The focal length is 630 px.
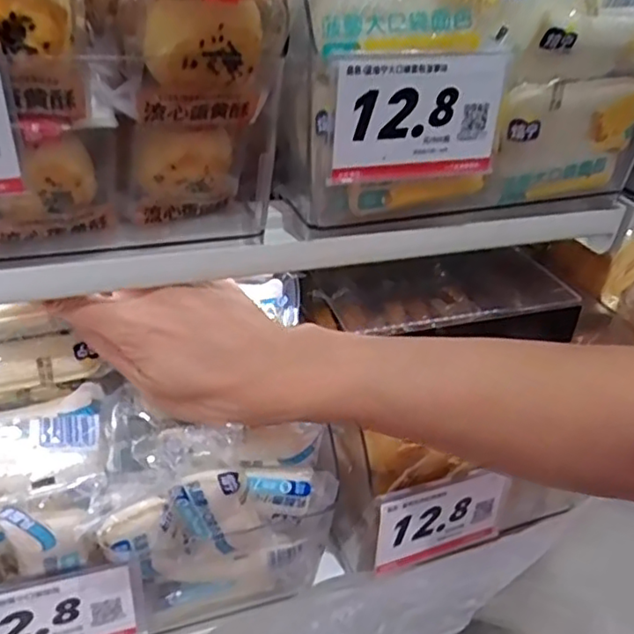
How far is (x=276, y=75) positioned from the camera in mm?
305

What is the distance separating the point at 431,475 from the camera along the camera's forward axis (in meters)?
0.411

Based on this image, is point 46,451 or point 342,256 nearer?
point 46,451

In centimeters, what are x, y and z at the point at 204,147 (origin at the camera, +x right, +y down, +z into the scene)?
(-5.7, -8.7, 32.4)

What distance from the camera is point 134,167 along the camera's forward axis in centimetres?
31.9

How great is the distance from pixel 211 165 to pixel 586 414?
22.6 centimetres

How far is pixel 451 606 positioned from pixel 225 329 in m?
0.192

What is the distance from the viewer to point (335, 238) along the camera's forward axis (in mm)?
366

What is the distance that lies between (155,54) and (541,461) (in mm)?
267

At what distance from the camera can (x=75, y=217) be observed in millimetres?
319

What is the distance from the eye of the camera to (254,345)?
1.104 ft

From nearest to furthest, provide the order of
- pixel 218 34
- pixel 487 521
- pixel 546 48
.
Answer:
pixel 218 34 < pixel 546 48 < pixel 487 521

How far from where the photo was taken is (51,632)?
1.136ft

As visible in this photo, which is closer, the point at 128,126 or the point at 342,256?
the point at 128,126

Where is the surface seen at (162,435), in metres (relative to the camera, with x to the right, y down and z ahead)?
(-0.087, 0.066, 0.356)

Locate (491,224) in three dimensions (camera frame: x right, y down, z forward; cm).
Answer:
(11.1, -5.9, 40.4)

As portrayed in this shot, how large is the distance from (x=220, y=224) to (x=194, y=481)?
0.478 ft

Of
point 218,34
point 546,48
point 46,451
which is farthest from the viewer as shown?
point 546,48

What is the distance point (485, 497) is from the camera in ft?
1.403

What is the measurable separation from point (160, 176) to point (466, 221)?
0.187 metres

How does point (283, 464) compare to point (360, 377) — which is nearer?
point (360, 377)

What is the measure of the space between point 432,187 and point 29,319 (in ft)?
0.784

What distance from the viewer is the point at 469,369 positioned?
31.8cm
